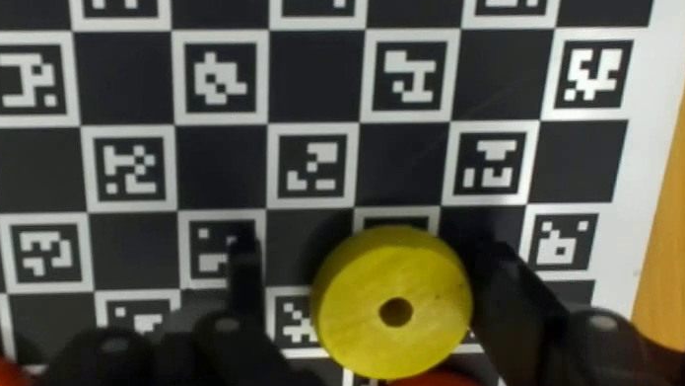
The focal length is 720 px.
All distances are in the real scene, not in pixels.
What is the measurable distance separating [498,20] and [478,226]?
0.047 meters

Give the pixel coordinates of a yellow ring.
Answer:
(393, 302)

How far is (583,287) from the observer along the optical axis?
0.609 ft

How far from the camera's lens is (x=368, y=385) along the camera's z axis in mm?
186

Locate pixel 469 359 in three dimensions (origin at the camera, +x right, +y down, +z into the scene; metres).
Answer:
(0.031, 0.042, 0.188)

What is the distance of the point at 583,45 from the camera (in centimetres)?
16.2

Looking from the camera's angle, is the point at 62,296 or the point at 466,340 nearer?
the point at 62,296

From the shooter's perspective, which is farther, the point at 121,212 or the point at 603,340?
the point at 121,212

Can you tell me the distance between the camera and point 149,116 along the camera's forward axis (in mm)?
150

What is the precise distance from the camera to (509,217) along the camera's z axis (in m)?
0.174

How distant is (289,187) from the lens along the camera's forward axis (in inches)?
6.36

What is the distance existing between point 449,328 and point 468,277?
0.013 meters

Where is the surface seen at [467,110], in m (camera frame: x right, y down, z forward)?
(0.027, -0.018, 0.163)

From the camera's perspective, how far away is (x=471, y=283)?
0.573ft

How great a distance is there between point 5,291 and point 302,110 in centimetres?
8.0

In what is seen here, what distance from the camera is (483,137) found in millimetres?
166

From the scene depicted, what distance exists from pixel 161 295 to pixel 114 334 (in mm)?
53

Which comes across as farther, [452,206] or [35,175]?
[452,206]
